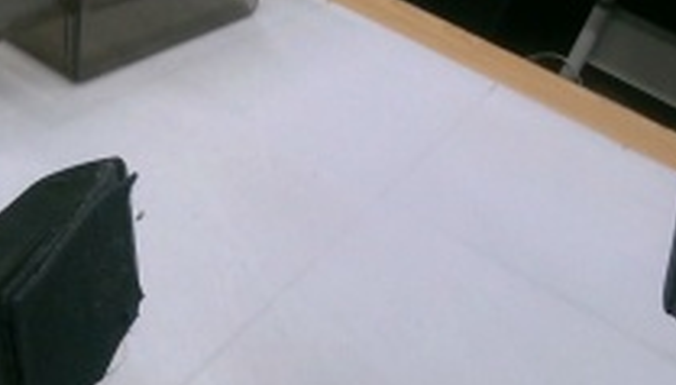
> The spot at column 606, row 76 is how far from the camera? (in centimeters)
The camera is 161.2 centimeters from the spot at column 606, row 76.
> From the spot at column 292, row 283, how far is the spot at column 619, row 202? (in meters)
Estimated: 0.185 meters.
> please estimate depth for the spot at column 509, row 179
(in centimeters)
That's 33.5 centimeters.
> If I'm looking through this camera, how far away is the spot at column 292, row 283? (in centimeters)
It's 24.8 centimeters away.
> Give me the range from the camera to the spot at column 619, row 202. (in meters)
The depth is 0.346 meters.
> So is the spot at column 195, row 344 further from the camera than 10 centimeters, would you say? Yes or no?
yes
